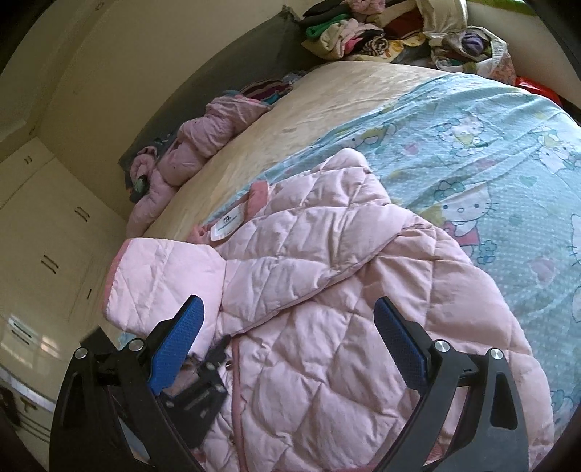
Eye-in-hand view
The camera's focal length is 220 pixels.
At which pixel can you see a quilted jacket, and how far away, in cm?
(326, 309), 20.8 cm
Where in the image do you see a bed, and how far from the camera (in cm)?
(326, 108), 62.9 cm
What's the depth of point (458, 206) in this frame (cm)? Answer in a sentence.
Point (458, 206) is at a depth of 19.9 cm.
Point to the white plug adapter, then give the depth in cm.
I can't see the white plug adapter here.
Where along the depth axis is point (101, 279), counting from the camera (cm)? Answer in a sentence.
The distance from the camera to point (101, 279) is 173.5 cm.
